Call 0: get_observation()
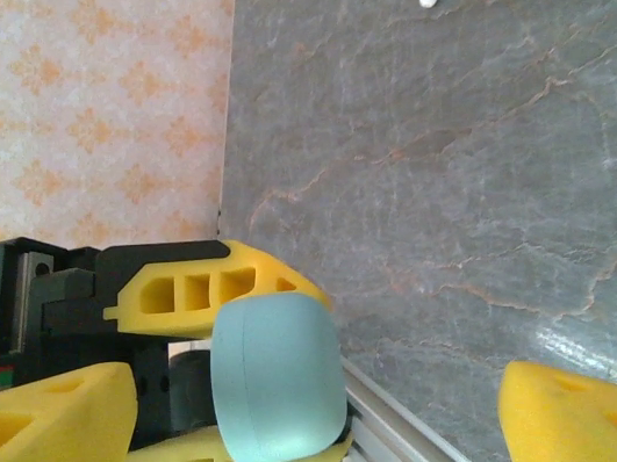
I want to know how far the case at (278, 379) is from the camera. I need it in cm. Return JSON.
{"estimate_cm": 10.6}
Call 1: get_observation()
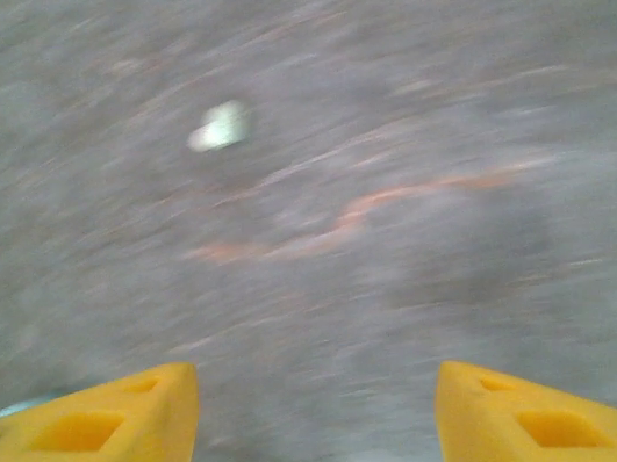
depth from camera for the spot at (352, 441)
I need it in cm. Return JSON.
{"estimate_cm": 21.8}
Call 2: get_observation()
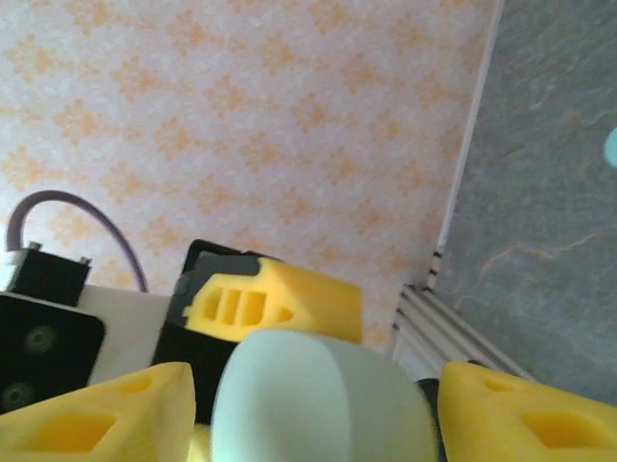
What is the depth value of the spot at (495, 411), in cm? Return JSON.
{"estimate_cm": 7.0}
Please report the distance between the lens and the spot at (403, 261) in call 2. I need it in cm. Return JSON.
{"estimate_cm": 77.0}
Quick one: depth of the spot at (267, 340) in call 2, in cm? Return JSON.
{"estimate_cm": 9.7}
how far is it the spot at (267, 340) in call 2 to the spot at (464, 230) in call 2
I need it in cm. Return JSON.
{"estimate_cm": 58.0}
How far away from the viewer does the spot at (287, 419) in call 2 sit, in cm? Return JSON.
{"estimate_cm": 8.3}
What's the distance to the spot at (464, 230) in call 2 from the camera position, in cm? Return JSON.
{"estimate_cm": 63.0}
